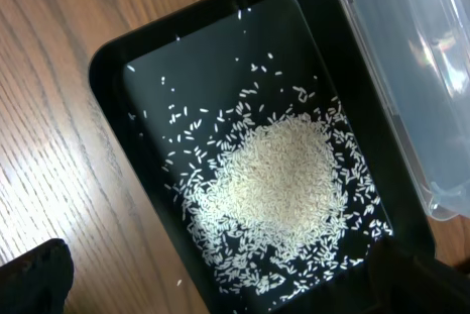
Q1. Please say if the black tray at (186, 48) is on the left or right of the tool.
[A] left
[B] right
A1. [A]

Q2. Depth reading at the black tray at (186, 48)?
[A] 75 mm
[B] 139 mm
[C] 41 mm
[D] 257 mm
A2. [D]

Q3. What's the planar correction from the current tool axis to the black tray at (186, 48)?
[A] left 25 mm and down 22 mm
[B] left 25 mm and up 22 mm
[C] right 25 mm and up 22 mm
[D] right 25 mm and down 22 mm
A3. [B]

